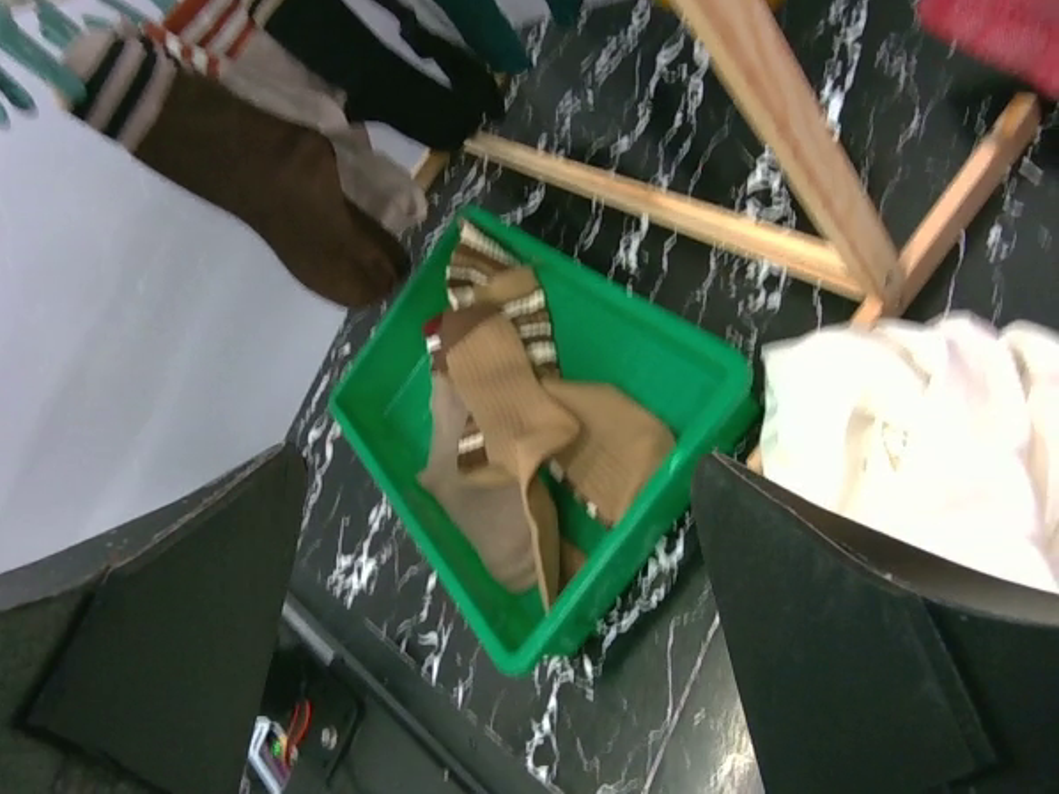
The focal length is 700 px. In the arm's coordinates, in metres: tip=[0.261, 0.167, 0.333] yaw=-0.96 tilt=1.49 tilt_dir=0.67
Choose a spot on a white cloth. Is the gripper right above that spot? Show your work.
White cloth: at (914, 429)
Where the gripper would land: (889, 683)
Offset right in the image ~ 0.060 m
Offset up in the image ~ 0.087 m
Image right, in the arm's axes = (cos(yaw), sin(yaw)) = (cos(-0.96), sin(-0.96)) = (0.574, -0.819)
Image up, in the arm's axes = (-sin(yaw), cos(yaw)) = (0.819, 0.574)
Move = offset right * image right + offset up * image up = 0.060 * (0.574, -0.819) + 0.087 * (0.819, 0.574) = (0.106, 0.001) m
Target = tip + move = (0.261, 0.167) + (0.106, 0.001) = (0.367, 0.168) m
Distance to move = sqrt(0.106**2 + 0.001**2) = 0.106 m
Lined up (within 0.02 m)? 0.106 >= 0.02, so no
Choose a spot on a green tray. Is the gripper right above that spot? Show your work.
Green tray: at (617, 337)
Where the gripper would land: (889, 683)
Offset right in the image ~ -0.123 m
Offset up in the image ~ 0.274 m
Image right, in the arm's axes = (cos(yaw), sin(yaw)) = (cos(-0.96), sin(-0.96)) = (0.574, -0.819)
Image up, in the arm's axes = (-sin(yaw), cos(yaw)) = (0.819, 0.574)
Move = offset right * image right + offset up * image up = -0.123 * (0.574, -0.819) + 0.274 * (0.819, 0.574) = (0.154, 0.258) m
Target = tip + move = (0.261, 0.167) + (0.154, 0.258) = (0.415, 0.425) m
Distance to move = sqrt(0.154**2 + 0.258**2) = 0.300 m
Lined up (within 0.02 m)? 0.300 >= 0.02, so no
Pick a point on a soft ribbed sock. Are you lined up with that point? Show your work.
Soft ribbed sock: at (257, 165)
Where the gripper would land: (889, 683)
Offset right in the image ~ -0.260 m
Offset up in the image ~ 0.347 m
Image right, in the arm's axes = (cos(yaw), sin(yaw)) = (cos(-0.96), sin(-0.96)) = (0.574, -0.819)
Image up, in the arm's axes = (-sin(yaw), cos(yaw)) = (0.819, 0.574)
Move = offset right * image right + offset up * image up = -0.260 * (0.574, -0.819) + 0.347 * (0.819, 0.574) = (0.135, 0.412) m
Target = tip + move = (0.261, 0.167) + (0.135, 0.412) = (0.396, 0.579) m
Distance to move = sqrt(0.135**2 + 0.412**2) = 0.434 m
Lined up (within 0.02 m)? 0.434 >= 0.02, so no
